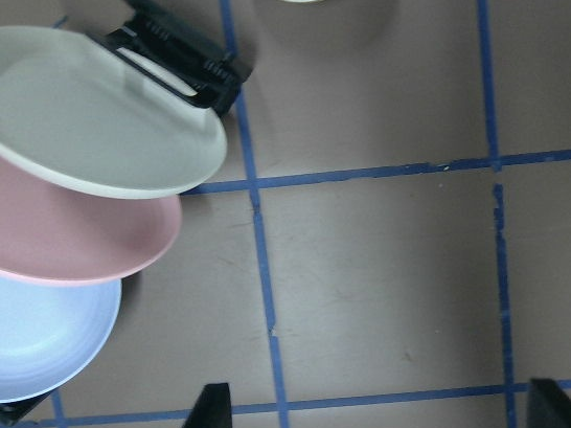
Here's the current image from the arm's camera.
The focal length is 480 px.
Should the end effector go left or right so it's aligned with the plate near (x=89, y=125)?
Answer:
left
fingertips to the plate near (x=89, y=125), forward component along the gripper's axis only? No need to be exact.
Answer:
about 24 centimetres
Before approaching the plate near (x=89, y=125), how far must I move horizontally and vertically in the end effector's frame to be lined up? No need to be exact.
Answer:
left by 21 centimetres / up by 11 centimetres
